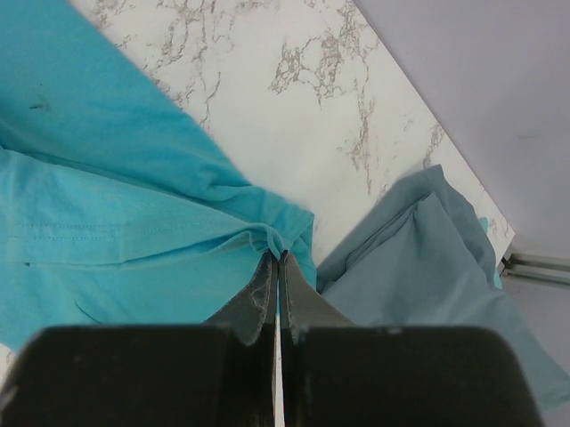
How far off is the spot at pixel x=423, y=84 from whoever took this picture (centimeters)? 38.3
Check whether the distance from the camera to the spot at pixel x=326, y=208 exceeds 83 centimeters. nope
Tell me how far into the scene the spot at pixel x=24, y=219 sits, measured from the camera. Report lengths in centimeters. 20.4
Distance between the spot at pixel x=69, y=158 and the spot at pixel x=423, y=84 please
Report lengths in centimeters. 35.2
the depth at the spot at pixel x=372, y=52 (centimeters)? 36.4
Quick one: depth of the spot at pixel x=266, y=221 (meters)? 0.292
